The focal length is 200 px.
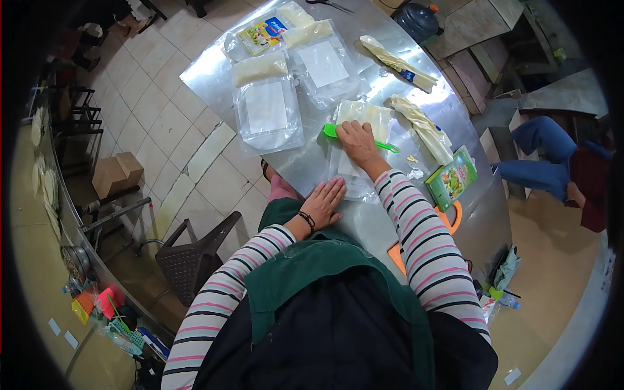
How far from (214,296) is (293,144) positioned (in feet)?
1.177

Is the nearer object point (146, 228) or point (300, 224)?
point (300, 224)

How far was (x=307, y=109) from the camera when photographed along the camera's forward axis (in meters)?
0.440

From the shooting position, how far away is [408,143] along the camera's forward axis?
1.629 ft

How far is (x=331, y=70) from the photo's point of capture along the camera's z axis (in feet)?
1.378

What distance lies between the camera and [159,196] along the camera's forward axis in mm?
1091

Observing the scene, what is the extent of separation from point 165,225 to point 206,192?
0.463 meters

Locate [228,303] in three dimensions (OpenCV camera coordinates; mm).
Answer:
(-115, 131, 220)

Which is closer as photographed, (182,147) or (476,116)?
(182,147)

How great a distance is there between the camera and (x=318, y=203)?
0.479 meters

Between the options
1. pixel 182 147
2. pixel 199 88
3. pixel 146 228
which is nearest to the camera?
pixel 199 88

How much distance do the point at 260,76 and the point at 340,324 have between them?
0.512m

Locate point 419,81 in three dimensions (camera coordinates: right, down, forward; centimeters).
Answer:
(29.4, -34.8, 43.6)

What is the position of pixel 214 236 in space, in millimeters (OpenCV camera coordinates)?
(-549, 180, 974)

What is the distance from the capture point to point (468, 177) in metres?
0.502

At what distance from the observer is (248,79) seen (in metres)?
0.396

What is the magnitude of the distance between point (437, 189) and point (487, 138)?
99.8 cm

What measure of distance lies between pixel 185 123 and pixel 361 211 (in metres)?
1.179

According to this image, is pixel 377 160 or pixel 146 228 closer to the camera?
pixel 377 160

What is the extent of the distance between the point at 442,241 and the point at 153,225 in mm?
1656

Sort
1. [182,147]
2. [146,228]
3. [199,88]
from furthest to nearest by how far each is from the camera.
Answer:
[146,228] > [182,147] > [199,88]

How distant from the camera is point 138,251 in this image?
4.008 ft

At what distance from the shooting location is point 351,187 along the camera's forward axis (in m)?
0.508
